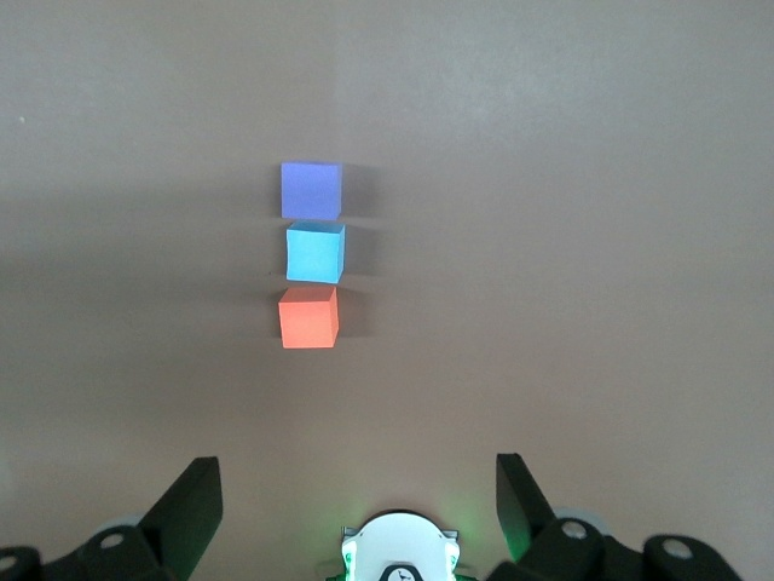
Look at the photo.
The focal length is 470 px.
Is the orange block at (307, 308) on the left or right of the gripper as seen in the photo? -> Left, that's it.
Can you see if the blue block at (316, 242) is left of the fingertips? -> Yes.
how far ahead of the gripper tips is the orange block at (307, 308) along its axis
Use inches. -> That'd be 15.9 inches.
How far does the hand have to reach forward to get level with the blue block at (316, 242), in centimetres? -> 38.5 centimetres in the pointing direction.
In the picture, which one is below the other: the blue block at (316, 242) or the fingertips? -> In the picture, the fingertips are below the blue block at (316, 242).
